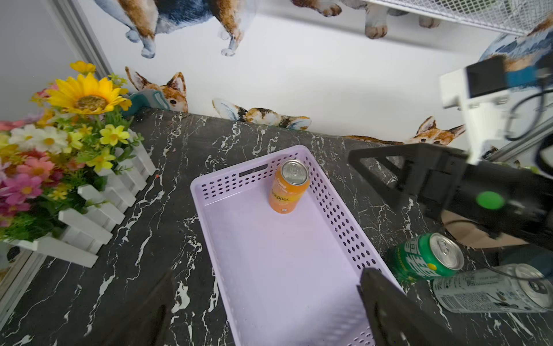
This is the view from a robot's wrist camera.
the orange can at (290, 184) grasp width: 0.06 m
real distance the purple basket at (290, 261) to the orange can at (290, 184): 0.15 m
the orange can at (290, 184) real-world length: 0.11 m
